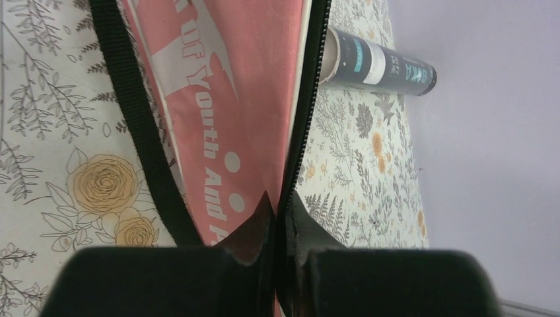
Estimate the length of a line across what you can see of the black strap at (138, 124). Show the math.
Physical size: about 1.8 cm
Opposite edges: (129, 128), (153, 119)
Apparent size = sqrt((153 - 129)^2 + (128 - 119)^2) = 26 px
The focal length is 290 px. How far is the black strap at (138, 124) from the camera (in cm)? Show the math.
Distance = focal length * physical size / apparent size = 290 * 1.8 / 26 = 20.1 cm
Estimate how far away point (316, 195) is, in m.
0.363
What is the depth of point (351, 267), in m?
0.032
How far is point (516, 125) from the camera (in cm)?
53.7
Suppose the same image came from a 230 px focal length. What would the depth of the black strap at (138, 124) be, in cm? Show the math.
Distance = focal length * physical size / apparent size = 230 * 1.8 / 26 = 15.9 cm
